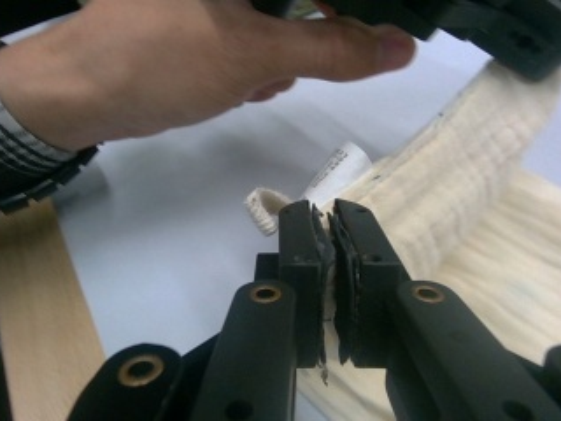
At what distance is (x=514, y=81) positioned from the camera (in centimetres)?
14.7

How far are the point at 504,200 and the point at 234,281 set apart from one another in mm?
140

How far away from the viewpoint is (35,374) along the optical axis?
0.17m

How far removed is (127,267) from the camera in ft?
0.64

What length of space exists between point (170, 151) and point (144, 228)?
0.06 meters

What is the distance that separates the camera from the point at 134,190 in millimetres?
225

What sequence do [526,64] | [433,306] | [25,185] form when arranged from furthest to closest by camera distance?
[25,185]
[526,64]
[433,306]

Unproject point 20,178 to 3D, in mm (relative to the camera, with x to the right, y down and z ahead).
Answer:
(-117, -15, 173)

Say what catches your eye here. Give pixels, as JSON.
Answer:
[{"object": "small white label", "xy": [335, 167]}]

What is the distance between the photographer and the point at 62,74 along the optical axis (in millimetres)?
147

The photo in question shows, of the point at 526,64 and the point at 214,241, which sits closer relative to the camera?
the point at 526,64

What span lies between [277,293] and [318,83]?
0.22 metres

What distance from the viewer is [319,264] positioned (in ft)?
0.26

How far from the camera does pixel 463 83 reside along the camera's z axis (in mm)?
245

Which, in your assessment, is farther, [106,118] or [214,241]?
[214,241]

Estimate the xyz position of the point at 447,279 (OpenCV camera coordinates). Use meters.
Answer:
(0.074, 0.031, 0.167)

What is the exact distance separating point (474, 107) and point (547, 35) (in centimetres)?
3.2

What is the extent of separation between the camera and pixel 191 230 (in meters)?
0.20
